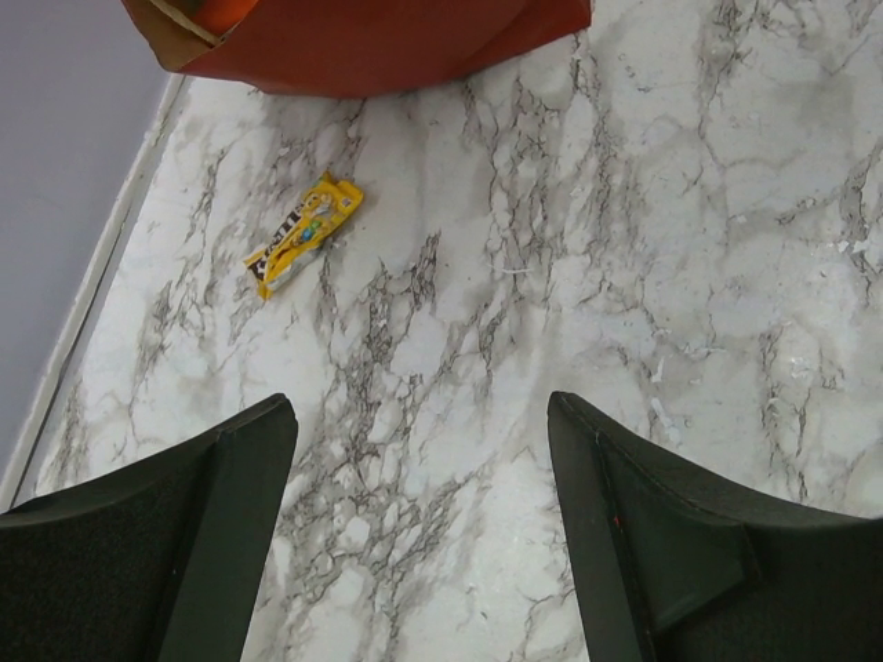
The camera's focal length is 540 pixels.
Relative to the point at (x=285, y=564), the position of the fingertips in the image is higher.
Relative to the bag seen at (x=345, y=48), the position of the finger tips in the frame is lower.
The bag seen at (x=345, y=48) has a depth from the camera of 13.4 inches.
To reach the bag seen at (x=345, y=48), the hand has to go left.
